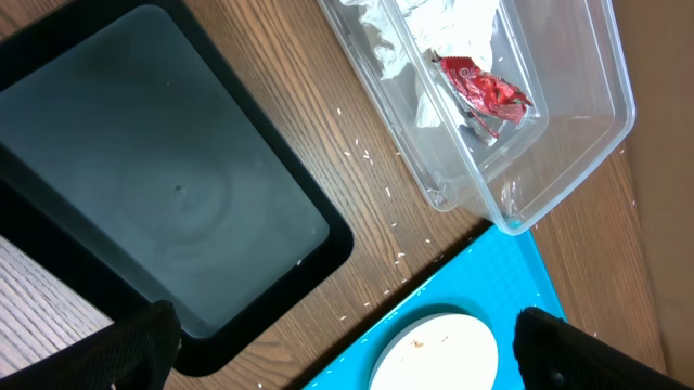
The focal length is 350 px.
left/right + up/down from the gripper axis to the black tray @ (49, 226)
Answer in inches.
Left 8.9 inches / down 2.6 inches.

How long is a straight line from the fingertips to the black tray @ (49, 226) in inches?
About 11.1 inches.

